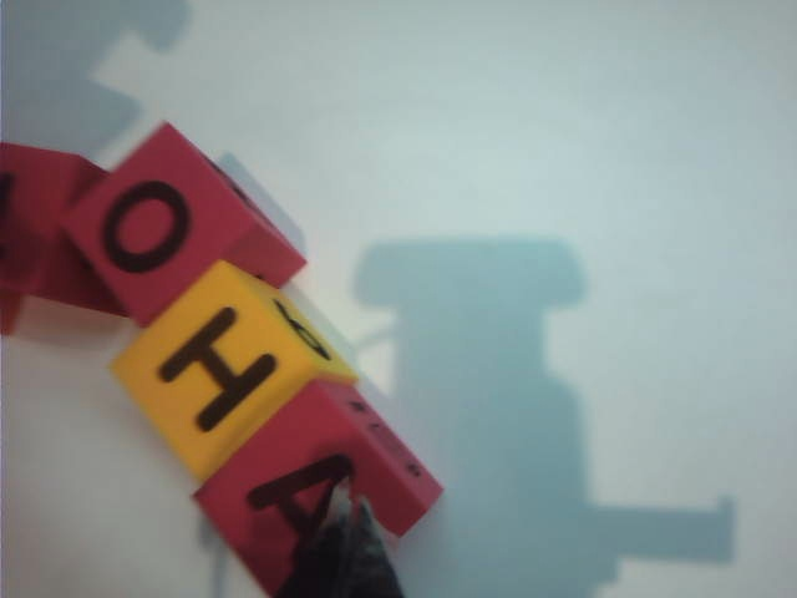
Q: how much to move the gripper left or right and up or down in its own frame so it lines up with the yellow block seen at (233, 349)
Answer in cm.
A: Go 4.5 centimetres left and 2.3 centimetres down.
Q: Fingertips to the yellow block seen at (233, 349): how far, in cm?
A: 9.2 centimetres away.
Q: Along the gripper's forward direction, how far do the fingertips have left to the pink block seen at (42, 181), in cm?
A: About 12.3 centimetres along the axis.
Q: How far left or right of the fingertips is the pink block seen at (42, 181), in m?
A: Roughly 0.119 metres left.
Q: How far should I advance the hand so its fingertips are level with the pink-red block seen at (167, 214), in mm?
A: That'd be 109 millimetres.
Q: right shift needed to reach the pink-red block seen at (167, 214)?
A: No
